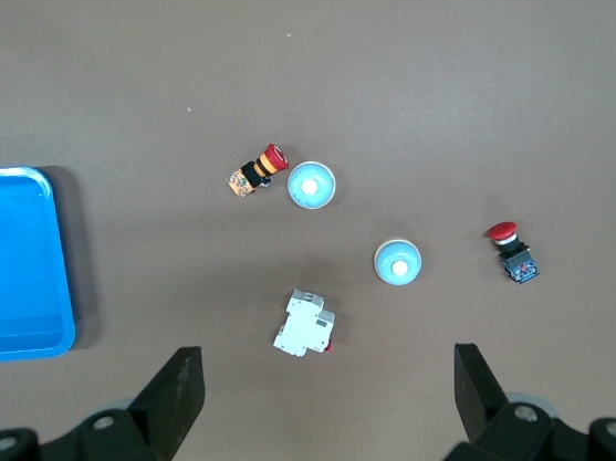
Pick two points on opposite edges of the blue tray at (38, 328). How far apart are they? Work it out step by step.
Physical size: about 25.6 cm
Edge pixels: (37, 170), (37, 357)
Apparent size = 357 - 170 = 187 px
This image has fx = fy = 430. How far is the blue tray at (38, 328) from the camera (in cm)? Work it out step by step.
Depth = focal length * physical size / apparent size = 430 * 25.6 / 187 = 58.9 cm
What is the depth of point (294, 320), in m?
0.568
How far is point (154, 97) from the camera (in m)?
0.572
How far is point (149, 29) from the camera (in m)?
0.562
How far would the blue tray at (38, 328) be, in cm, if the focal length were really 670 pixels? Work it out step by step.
Depth = focal length * physical size / apparent size = 670 * 25.6 / 187 = 91.7 cm
